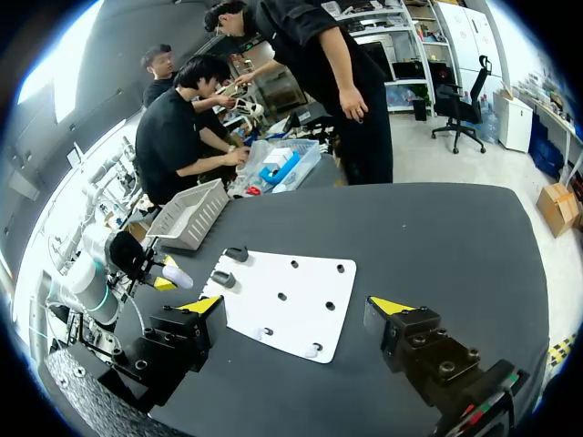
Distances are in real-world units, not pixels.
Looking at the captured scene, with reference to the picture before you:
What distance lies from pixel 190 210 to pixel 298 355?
0.71 m

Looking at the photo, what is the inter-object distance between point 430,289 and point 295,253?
239mm

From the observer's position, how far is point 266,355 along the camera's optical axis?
9.49 inches

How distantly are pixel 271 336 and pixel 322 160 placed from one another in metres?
0.72

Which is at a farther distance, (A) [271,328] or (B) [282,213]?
(B) [282,213]

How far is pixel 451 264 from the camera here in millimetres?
213

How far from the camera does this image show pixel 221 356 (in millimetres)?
261

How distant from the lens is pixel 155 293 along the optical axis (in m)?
0.46

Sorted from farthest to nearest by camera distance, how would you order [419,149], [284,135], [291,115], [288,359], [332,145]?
[419,149] > [284,135] > [291,115] > [332,145] > [288,359]

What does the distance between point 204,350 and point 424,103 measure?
2992mm

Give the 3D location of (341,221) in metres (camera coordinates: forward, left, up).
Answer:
(0.359, -0.087, 0.013)

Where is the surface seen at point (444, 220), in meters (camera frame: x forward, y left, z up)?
(0.262, -0.258, 0.014)

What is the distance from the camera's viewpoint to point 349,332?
0.732 ft

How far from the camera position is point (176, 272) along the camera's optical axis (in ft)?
0.84

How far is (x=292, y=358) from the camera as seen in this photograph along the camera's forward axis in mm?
226

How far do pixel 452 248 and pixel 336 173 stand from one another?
0.69 meters

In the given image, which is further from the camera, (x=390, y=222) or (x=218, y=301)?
(x=390, y=222)

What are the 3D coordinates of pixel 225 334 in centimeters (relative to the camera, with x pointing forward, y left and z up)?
(29.0, 12.5, -19.0)

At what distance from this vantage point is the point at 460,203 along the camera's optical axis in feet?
0.86

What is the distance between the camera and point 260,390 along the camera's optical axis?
20.4cm

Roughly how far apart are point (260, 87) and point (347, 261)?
13.325 ft

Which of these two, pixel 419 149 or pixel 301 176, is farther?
pixel 419 149

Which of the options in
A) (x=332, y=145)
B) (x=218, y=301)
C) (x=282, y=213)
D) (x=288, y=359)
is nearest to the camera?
(x=218, y=301)
